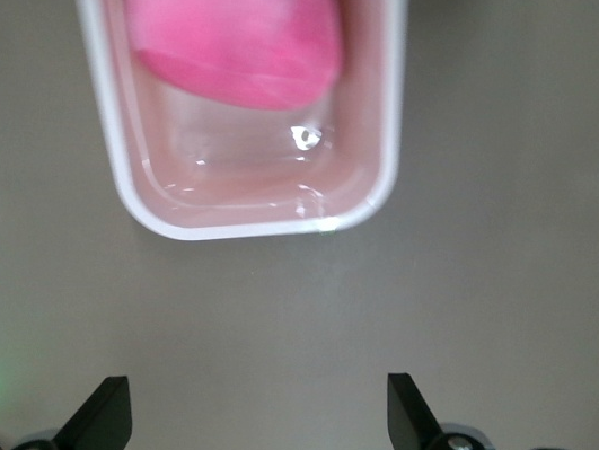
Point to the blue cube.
I can't see the blue cube here.

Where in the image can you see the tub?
(128, 166)

